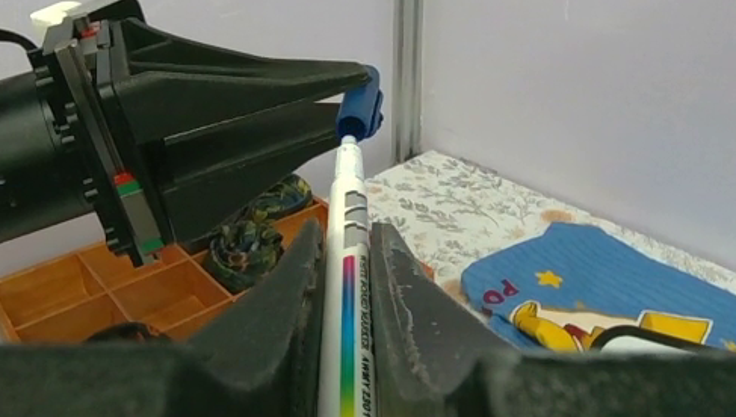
Operator: Check whether the distance from the camera to the spot at pixel x=646, y=82 exceeds 40 cm. True or false?
Robot: True.
Operator: Guess how far the spot at pixel x=145, y=237 is from the lens. Tell me briefly.
Robot: The depth is 21.7 cm.
Operator: Which has the larger distance to the camera, the spot at pixel x=251, y=9 or the spot at pixel x=292, y=169? Tell me briefly.
Robot: The spot at pixel x=251, y=9 sits farther back.
Operator: What distance separates the spot at pixel x=658, y=271 from the camera? Tell me briefly.
Robot: Close to 69.8 cm.
Operator: how far away is the spot at pixel x=389, y=41 from the camera in this shot
Tell me briefly.
Robot: 90.1 cm, roughly.
